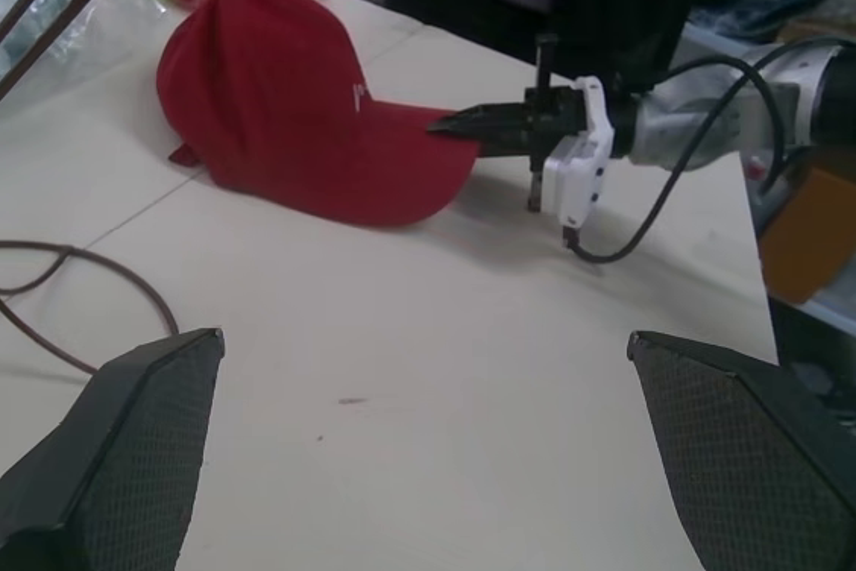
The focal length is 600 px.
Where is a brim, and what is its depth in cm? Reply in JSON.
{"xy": [401, 173], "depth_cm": 40.1}
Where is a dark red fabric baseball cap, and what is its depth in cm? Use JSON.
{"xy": [267, 100], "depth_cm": 38.7}
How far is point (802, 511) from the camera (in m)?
0.063
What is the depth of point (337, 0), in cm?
70.7
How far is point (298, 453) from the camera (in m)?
0.244
